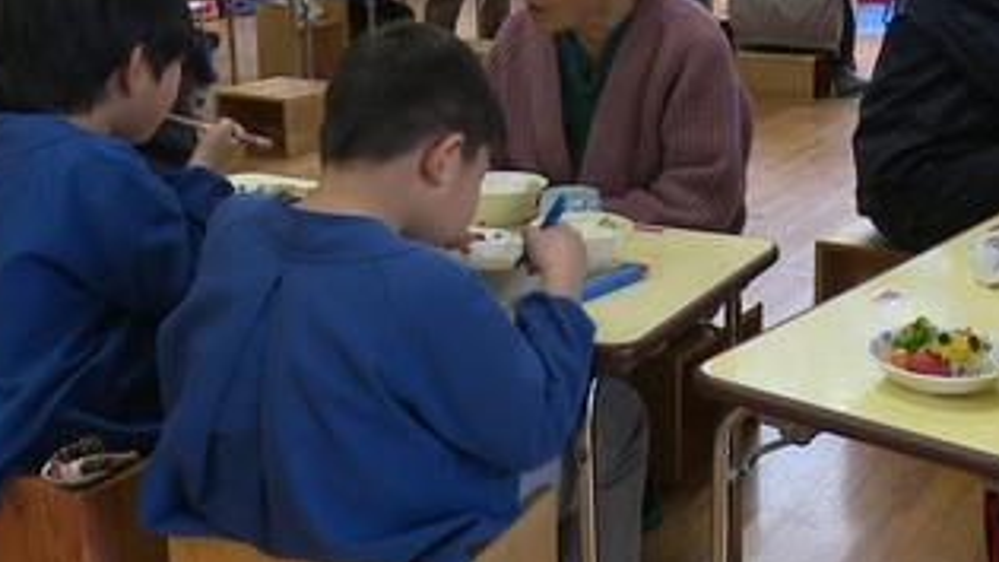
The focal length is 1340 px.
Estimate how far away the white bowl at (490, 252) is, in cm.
171.5
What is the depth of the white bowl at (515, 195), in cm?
196.1
